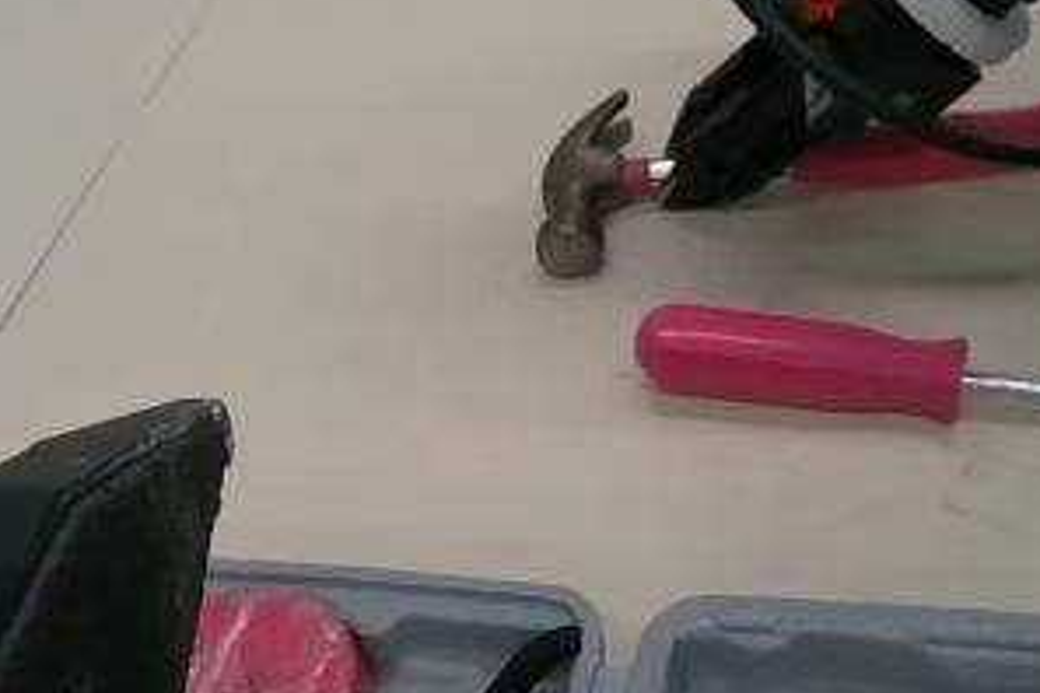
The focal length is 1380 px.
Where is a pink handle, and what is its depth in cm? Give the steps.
Pixel: (698, 351)
Edges: (634, 342), (961, 383)
Apparent size = √((961 - 634)² + (383 - 342)²) = 330 px
Real size ≈ 8.3 cm
Distance from the camera = focal length × real size / apparent size = 1380 × 8.3 / 330 = 34.7 cm
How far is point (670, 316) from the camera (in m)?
0.362
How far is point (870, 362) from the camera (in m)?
0.343
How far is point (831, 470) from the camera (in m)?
0.342
